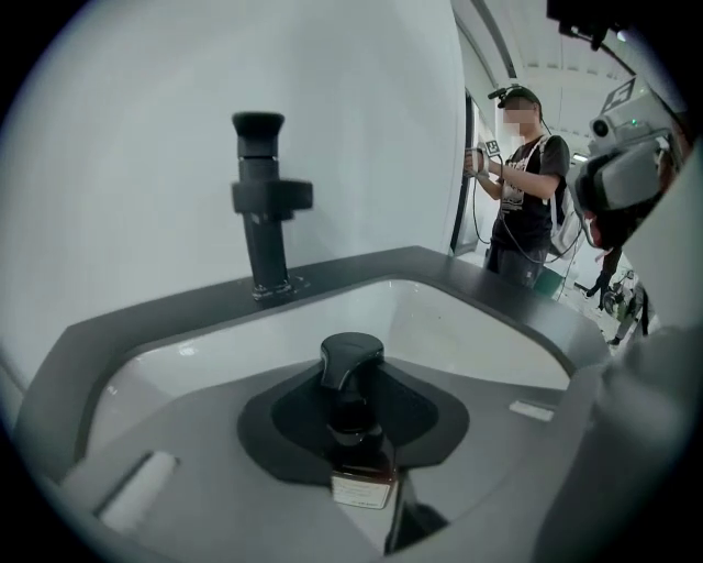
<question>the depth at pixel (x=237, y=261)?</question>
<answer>23.0 cm</answer>
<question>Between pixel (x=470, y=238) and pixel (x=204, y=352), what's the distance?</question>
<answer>212.9 cm</answer>
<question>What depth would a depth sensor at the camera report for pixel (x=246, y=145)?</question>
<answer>12.4 cm</answer>
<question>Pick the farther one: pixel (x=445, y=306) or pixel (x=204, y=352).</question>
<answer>Pixel (x=445, y=306)</answer>
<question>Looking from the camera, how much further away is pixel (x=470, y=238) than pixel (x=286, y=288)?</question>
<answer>136.2 cm</answer>
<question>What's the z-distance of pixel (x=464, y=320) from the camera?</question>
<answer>21.9 cm</answer>
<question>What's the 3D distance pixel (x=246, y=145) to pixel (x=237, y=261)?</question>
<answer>16.7 cm</answer>
